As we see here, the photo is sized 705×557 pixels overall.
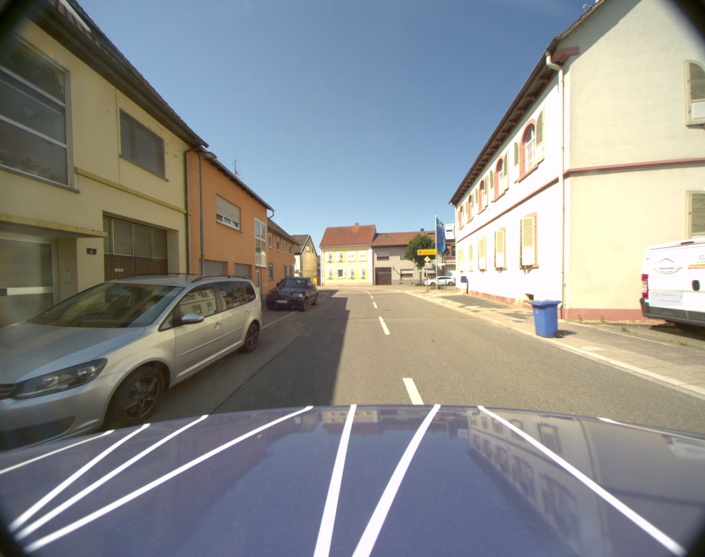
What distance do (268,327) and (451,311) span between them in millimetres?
8608

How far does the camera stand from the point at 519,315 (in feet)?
31.3

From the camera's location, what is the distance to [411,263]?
1690 inches

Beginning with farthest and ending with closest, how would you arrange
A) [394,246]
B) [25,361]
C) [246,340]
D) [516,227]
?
[394,246], [516,227], [246,340], [25,361]

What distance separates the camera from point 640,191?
23.2 feet

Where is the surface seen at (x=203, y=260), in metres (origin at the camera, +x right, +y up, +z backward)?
(-5.72, 0.69, -9.62)

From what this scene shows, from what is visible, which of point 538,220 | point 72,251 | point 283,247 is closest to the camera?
point 72,251

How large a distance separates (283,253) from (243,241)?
1182cm

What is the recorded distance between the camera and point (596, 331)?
6.79m

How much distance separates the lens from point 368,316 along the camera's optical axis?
36.1 feet

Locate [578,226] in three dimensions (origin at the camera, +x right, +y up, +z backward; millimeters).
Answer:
(6745, 1544, -7332)

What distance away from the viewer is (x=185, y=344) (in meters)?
3.37

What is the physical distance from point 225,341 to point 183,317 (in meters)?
1.51

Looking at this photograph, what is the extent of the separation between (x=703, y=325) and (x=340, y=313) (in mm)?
10511

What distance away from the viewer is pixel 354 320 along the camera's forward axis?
985 centimetres

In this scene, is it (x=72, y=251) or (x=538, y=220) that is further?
(x=538, y=220)

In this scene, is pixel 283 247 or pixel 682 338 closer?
pixel 682 338

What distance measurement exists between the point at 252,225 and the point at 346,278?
3058 cm

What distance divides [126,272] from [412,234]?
146ft

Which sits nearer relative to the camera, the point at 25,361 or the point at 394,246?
the point at 25,361

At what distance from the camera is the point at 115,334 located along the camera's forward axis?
3.11m

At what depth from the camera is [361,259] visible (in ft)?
147

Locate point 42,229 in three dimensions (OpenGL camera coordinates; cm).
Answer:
(-626, 99, -506)
